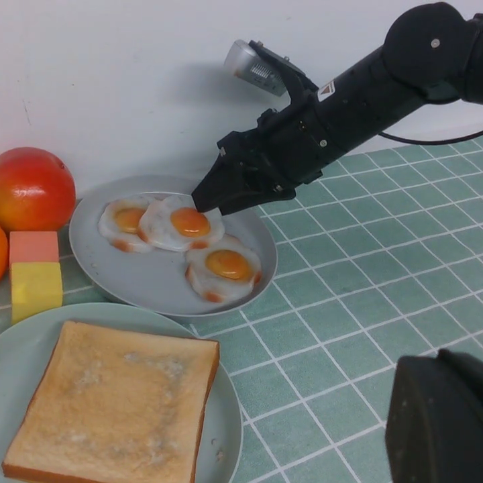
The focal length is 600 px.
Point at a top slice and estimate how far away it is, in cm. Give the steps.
Pixel: (111, 430)
Opposite edges: (32, 398), (203, 422)
Span in pixels = sqrt((203 - 32)^2 + (422 - 398)^2) = 173 px
True span ≈ 10.6 cm
Depth = focal length * true span / span in pixels = 600 * 10.6 / 173 = 36.8 cm
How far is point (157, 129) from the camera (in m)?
0.585
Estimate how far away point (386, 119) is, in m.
0.445
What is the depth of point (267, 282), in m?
0.510
